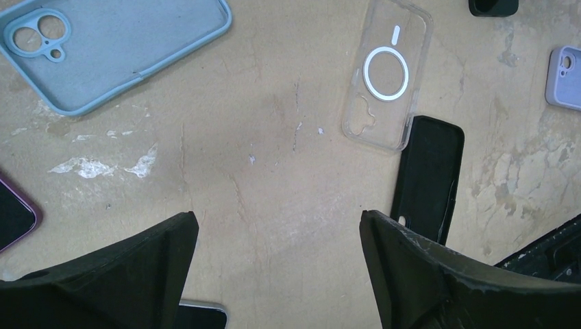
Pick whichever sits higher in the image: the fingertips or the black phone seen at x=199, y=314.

The fingertips are higher in the image.

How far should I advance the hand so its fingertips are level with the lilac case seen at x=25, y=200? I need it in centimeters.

4.0 centimeters forward.

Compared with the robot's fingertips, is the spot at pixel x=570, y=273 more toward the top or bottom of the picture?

The spot at pixel x=570, y=273 is closer to the bottom edge than the robot's fingertips.

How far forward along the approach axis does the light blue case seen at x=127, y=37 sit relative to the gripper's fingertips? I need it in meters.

Roughly 0.141 meters.

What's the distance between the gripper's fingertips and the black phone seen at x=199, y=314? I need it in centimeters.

Looks like 15.8 centimeters.

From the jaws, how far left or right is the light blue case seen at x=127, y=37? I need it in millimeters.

Roughly 119 millimeters to the left for the light blue case seen at x=127, y=37.

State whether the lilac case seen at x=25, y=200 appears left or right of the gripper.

Pretty sure it's left.

